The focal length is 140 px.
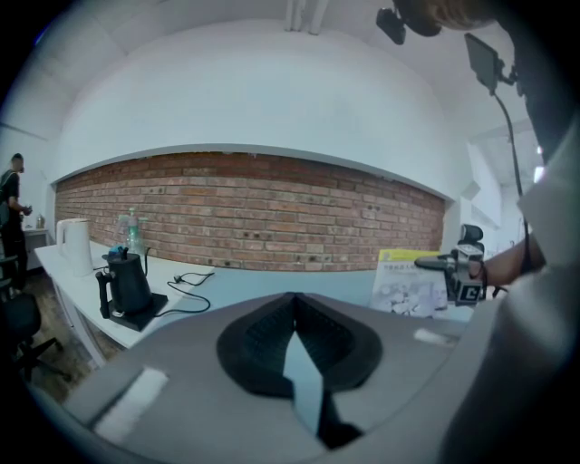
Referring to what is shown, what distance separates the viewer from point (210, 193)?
693 mm

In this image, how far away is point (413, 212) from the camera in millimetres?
898

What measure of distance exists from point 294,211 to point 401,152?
821 mm

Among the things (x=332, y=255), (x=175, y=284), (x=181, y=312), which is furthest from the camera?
(x=332, y=255)

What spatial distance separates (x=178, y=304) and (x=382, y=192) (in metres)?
1.239

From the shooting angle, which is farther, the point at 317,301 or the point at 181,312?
the point at 181,312

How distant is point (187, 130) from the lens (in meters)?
0.523

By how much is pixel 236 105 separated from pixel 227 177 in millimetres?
396

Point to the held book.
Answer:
(410, 283)

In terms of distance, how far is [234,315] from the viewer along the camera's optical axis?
0.068 m

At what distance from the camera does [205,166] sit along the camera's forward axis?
2.209 ft

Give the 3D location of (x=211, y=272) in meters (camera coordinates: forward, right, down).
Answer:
(0.644, -0.419, 0.234)

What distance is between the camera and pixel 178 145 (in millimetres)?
527

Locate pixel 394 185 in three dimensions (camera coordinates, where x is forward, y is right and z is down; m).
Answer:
(0.851, 0.768, -0.318)

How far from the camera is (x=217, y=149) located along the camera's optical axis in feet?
1.993

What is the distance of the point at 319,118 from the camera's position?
609 mm

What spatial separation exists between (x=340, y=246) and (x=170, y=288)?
35.03 inches

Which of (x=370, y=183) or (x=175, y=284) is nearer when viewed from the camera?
(x=175, y=284)
